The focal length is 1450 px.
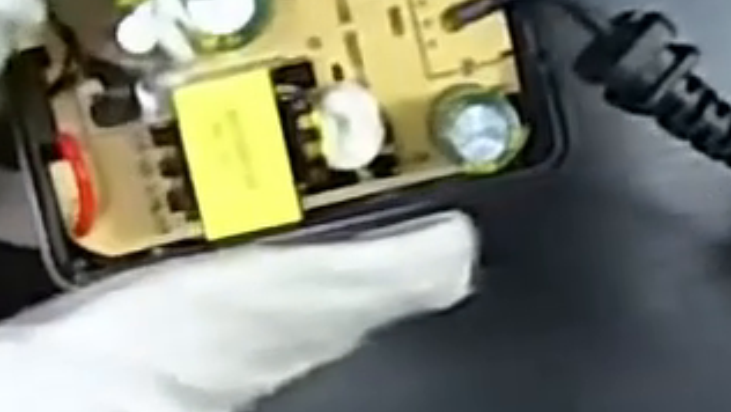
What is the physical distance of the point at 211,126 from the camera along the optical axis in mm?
142

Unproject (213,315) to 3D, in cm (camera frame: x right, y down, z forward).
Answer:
(-1.6, 1.1, 15.0)

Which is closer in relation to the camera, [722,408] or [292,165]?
[292,165]

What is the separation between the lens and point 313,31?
15.4 centimetres

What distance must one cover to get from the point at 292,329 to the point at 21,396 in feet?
0.095

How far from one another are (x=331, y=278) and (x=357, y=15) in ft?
0.092

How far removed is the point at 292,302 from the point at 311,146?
18 mm

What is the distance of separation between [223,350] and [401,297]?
2.0cm

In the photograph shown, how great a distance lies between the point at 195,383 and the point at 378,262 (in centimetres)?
2.3

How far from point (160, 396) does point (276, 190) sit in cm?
2.6

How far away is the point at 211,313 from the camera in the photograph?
0.491 ft

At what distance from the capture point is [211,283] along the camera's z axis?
0.149m

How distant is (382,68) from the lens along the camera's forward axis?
0.510ft

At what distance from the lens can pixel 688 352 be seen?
222 mm

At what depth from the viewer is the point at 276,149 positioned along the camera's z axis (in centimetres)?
14.3

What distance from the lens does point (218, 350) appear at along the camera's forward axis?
15.1cm

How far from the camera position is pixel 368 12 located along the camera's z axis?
0.155m

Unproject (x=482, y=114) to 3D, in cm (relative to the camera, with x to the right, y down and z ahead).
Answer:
(1.1, -0.9, 14.2)

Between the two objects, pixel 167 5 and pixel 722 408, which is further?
pixel 722 408

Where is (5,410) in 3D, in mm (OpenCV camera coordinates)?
(-36, 20, 144)
